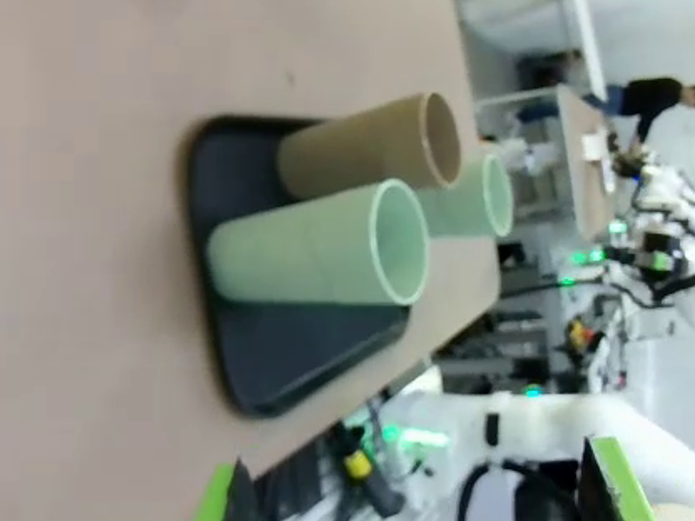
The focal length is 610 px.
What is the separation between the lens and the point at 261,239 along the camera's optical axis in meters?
0.444

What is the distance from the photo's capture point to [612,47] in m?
4.100

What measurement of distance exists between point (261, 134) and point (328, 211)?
0.176 metres

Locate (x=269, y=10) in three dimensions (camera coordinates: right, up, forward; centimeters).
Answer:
(-8.0, 25.2, 58.0)

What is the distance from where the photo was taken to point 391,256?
46.5 centimetres

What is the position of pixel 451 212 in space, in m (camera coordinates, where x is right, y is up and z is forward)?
(0.106, 0.048, 0.610)

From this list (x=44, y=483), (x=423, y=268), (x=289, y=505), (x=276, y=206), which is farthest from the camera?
(x=289, y=505)

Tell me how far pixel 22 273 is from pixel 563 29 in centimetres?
390.7

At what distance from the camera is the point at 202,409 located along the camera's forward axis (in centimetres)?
46.1

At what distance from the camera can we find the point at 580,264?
233.8cm

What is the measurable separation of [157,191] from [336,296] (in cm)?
15.7

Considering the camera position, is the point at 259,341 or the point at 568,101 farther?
the point at 568,101

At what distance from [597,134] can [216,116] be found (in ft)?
7.381

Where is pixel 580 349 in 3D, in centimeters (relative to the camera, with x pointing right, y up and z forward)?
(92.8, -36.2, 230.0)

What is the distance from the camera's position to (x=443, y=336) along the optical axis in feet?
2.835

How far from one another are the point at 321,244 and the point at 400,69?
0.507 meters

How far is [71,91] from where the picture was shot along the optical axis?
0.379 metres

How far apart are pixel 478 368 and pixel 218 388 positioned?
7.440 feet

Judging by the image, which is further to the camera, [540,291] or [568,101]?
[540,291]

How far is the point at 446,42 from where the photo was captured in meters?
1.014

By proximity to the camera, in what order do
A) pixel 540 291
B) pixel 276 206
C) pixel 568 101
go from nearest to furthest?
pixel 276 206 < pixel 568 101 < pixel 540 291

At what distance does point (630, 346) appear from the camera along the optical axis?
7.849ft

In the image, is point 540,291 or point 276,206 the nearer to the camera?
point 276,206
